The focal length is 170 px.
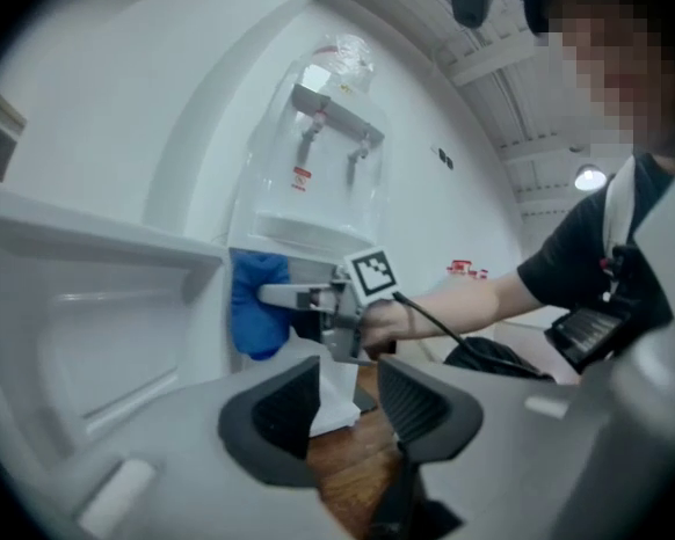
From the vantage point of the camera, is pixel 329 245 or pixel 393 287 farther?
pixel 329 245

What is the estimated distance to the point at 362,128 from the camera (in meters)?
0.35

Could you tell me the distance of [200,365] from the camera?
19.8cm

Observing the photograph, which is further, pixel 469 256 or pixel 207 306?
pixel 469 256

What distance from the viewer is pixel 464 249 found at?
1181 millimetres

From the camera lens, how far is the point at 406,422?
73mm

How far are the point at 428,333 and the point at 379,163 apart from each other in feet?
1.25

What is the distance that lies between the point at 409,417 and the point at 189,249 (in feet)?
0.78

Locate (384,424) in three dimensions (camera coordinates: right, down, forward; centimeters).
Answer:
(12.1, 40.3, 35.7)

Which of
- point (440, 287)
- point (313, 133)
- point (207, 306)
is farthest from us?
point (440, 287)

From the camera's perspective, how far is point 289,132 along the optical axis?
277mm

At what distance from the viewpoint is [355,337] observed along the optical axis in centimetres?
22.0

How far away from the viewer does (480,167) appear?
5.033 feet

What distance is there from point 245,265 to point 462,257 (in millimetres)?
1427

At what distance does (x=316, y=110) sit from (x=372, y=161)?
0.567 feet

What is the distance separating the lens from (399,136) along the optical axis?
2.712ft

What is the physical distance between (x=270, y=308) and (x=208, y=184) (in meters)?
0.45

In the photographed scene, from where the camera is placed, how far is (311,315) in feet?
0.81

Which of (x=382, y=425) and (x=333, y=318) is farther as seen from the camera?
(x=382, y=425)

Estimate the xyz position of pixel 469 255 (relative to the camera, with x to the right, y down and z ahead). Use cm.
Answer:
(107.3, -12.0, 122.8)

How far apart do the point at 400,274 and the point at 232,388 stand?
0.84 m

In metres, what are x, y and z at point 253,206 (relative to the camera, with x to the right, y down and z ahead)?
(-0.124, -0.093, 0.235)

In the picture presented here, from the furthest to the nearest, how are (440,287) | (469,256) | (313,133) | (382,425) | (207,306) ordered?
1. (469,256)
2. (440,287)
3. (382,425)
4. (313,133)
5. (207,306)
